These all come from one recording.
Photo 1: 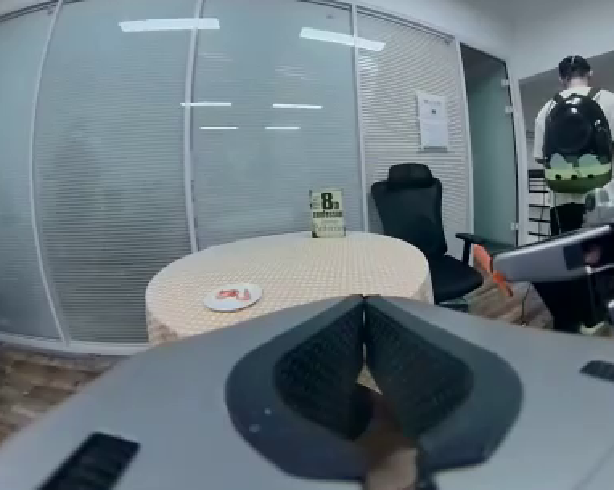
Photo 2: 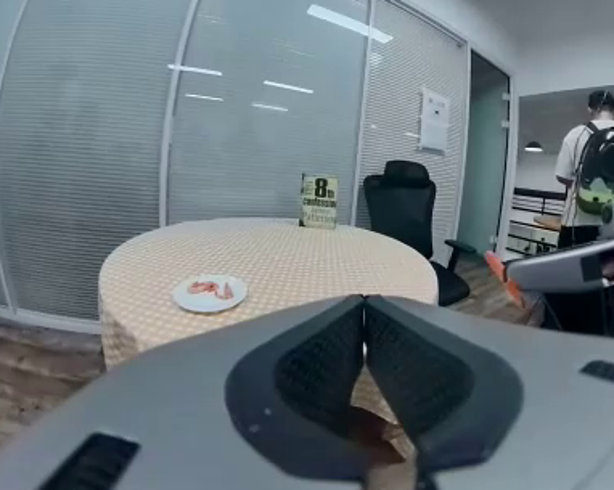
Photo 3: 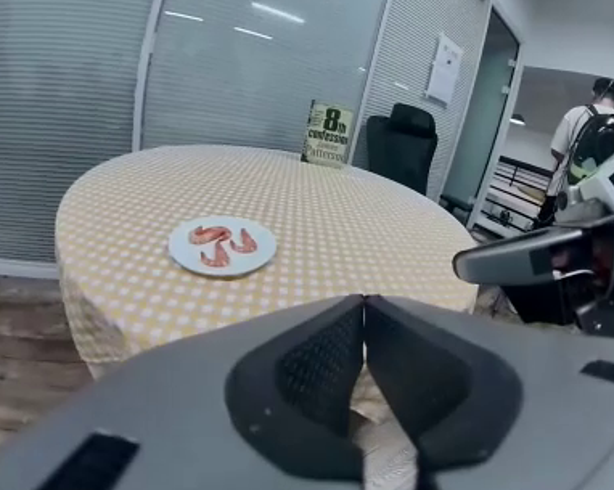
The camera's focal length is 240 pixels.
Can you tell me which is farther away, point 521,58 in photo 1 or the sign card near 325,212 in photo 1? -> point 521,58 in photo 1
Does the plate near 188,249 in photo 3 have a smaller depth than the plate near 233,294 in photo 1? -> yes
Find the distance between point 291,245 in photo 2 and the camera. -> ~0.88 meters
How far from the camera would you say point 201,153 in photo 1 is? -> ~1.31 meters
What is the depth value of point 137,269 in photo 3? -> ~0.29 meters
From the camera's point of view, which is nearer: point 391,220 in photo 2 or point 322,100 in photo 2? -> point 322,100 in photo 2
